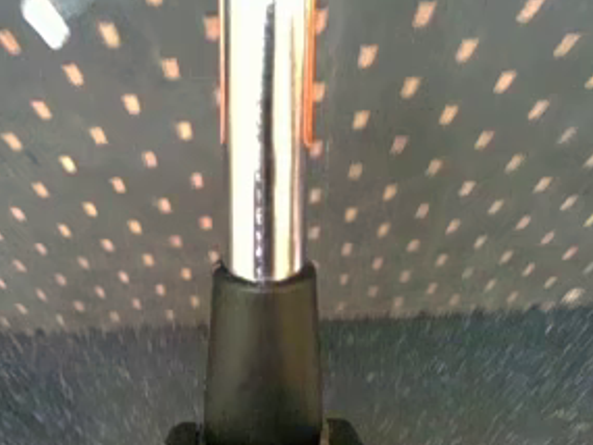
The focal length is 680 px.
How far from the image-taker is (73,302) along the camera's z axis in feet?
0.964

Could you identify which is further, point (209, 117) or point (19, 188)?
point (19, 188)

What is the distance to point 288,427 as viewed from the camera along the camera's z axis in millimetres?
83

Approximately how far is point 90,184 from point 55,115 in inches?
1.33

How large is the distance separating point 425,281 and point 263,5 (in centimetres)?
23.5

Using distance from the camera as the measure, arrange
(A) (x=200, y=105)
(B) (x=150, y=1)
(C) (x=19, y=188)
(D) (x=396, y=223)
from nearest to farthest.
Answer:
(B) (x=150, y=1) < (A) (x=200, y=105) < (C) (x=19, y=188) < (D) (x=396, y=223)

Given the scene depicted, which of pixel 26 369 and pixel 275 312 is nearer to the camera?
pixel 275 312

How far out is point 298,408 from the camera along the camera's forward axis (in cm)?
8.3

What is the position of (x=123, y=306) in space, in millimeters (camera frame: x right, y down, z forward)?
(-77, 38, 300)

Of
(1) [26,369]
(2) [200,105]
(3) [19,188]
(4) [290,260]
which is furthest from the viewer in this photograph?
(1) [26,369]

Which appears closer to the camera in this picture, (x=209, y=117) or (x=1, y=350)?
(x=209, y=117)

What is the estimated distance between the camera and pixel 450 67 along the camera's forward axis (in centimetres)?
18.1

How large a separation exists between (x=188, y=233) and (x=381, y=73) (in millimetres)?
101

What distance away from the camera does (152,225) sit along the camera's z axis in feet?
0.796

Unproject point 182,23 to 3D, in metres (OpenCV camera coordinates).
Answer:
(-0.028, -0.048, 0.164)

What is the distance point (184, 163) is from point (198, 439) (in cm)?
13.2

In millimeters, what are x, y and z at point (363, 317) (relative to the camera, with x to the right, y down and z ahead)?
(30, 44, 319)

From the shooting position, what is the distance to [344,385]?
0.998 ft

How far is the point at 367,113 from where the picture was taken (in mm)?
195

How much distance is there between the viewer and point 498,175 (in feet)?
0.741

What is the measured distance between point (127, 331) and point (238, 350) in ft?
0.820

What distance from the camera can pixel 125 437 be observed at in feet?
0.967

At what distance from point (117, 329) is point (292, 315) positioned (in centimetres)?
25.5
